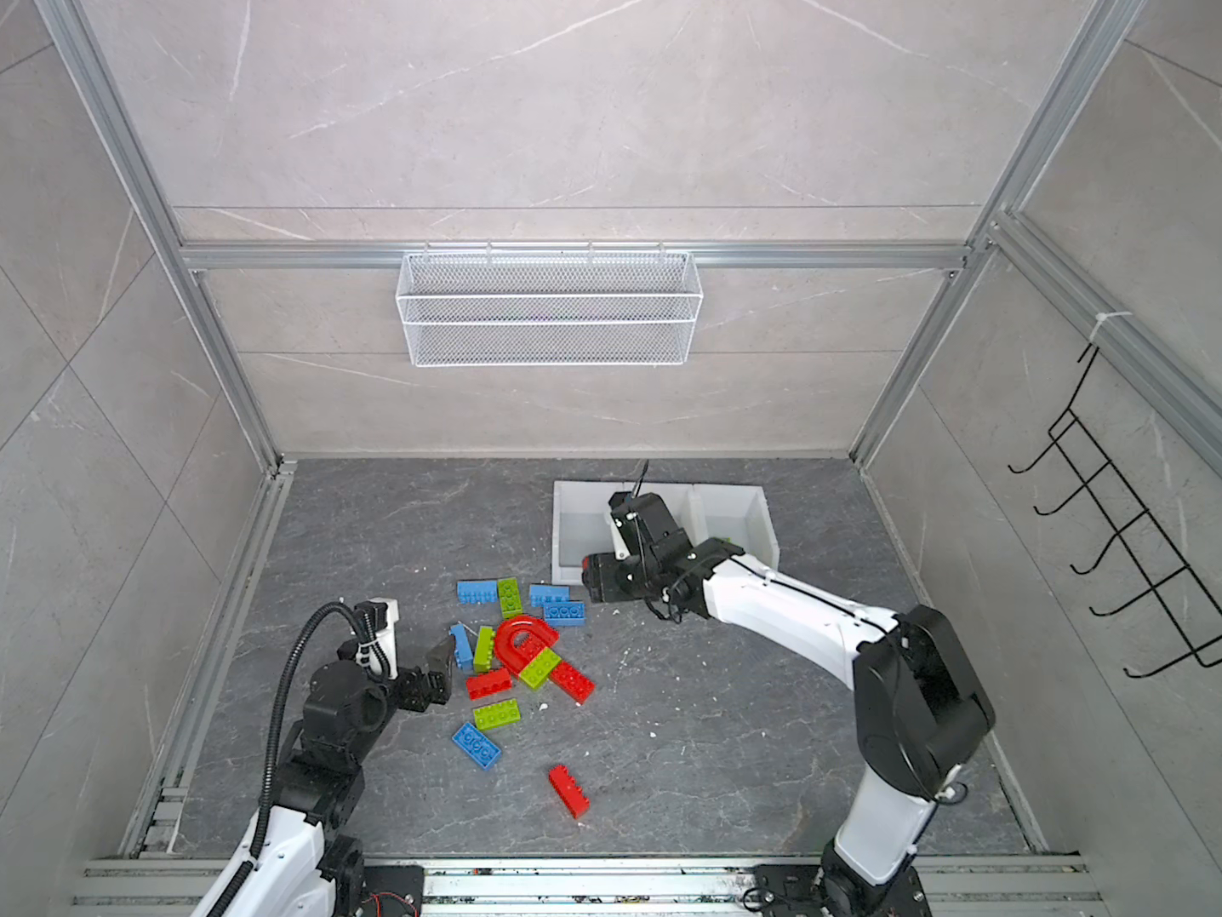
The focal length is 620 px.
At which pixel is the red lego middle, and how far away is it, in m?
(578, 685), 0.915 m
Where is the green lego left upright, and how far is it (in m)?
(484, 651), 0.938 m
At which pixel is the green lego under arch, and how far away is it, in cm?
(540, 668), 93.0 cm
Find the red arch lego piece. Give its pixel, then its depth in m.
(518, 641), 0.973 m
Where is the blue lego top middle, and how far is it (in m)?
(539, 594), 0.996 m
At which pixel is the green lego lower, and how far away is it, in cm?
(511, 708), 89.9 cm
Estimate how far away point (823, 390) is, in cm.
115.5
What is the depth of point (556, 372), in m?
1.129
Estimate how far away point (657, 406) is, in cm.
118.6
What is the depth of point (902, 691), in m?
0.454
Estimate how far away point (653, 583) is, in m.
0.711
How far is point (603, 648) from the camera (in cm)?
97.2
